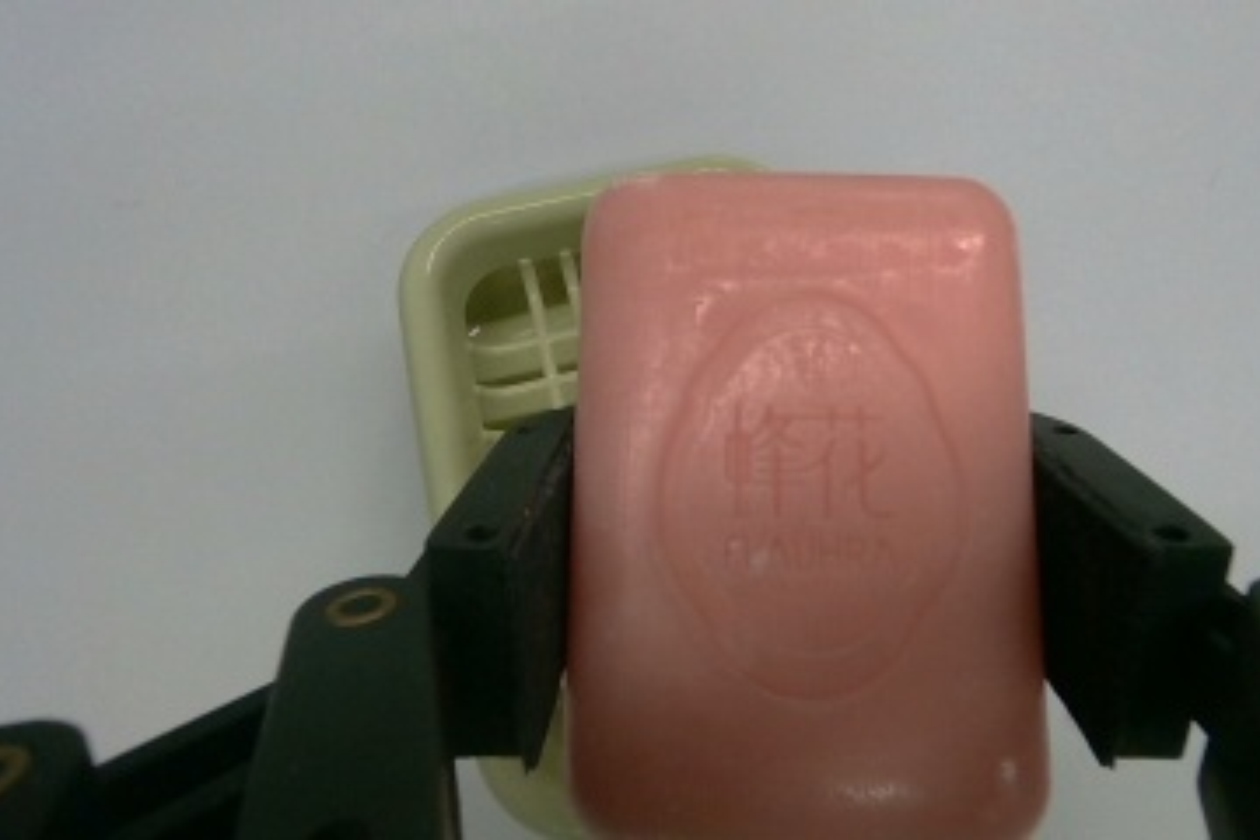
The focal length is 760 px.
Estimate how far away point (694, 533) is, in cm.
7.9
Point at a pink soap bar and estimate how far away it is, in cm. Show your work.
Pixel: (806, 635)
Edges: (575, 507), (1030, 507)
Apparent span = 1030 - 575 = 455 px
Real span ≈ 4.9 cm
Depth = focal length × real span / apparent span = 760 × 4.9 / 455 = 8.2 cm
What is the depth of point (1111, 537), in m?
0.073
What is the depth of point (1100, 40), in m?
0.213
